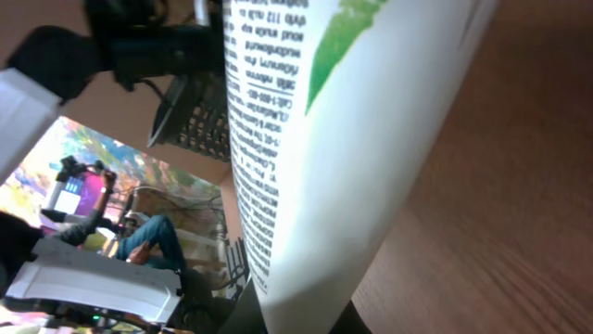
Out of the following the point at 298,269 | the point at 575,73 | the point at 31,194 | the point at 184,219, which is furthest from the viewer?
the point at 184,219

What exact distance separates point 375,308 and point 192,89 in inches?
19.12

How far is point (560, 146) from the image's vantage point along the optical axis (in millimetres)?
291

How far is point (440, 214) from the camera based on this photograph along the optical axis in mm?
358

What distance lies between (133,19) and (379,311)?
0.449 meters

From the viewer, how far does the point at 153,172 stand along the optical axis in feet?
8.569

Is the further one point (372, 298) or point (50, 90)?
point (372, 298)

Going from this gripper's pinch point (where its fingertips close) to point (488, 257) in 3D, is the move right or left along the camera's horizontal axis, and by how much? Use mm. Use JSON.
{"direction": "right", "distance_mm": 197}

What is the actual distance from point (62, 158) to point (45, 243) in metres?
2.431

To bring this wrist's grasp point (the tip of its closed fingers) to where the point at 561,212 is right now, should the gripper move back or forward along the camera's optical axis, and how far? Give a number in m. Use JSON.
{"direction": "forward", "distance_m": 0.175}

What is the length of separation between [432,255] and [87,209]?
2.707 meters

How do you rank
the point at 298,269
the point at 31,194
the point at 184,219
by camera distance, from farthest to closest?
the point at 184,219, the point at 31,194, the point at 298,269

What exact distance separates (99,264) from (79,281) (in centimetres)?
3.0

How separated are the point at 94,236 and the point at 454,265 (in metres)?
2.596

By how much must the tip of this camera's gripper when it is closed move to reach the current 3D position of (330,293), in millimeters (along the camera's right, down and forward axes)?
(9, -3, -21)

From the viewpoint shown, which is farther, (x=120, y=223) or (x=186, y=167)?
(x=120, y=223)

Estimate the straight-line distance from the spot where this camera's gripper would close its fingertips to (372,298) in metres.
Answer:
0.334

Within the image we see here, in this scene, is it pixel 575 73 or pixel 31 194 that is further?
pixel 31 194

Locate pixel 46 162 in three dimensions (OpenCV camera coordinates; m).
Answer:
(-1.888, -0.023, 2.273)

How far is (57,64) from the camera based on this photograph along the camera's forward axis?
0.316 meters

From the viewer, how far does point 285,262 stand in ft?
0.241

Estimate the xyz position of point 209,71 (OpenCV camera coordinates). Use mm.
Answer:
(-107, -120, 383)

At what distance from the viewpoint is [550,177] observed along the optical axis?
28.7cm

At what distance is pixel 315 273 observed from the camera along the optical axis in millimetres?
73

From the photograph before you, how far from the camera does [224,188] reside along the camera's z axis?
942mm

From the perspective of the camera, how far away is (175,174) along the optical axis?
269.3 centimetres

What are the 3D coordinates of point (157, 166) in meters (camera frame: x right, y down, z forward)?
(-1.193, 0.006, 2.614)
